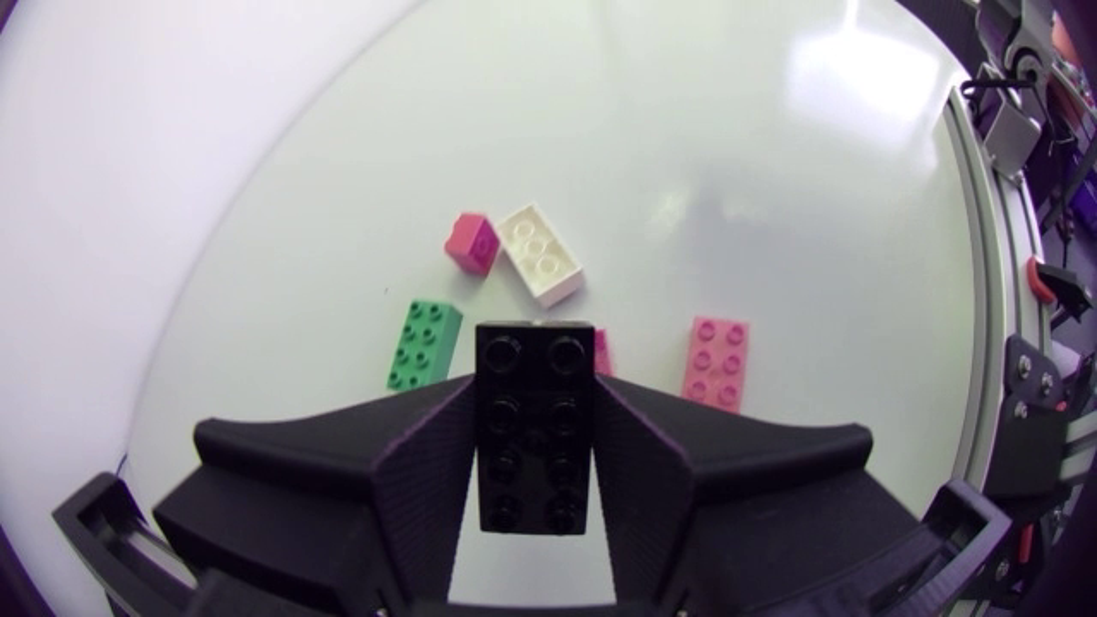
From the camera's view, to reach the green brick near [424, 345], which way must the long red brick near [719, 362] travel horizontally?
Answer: Left
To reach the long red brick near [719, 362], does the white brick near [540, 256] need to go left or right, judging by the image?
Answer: Right
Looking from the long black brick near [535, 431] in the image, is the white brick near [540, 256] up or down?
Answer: Up
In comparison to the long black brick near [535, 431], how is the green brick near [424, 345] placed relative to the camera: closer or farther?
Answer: Farther
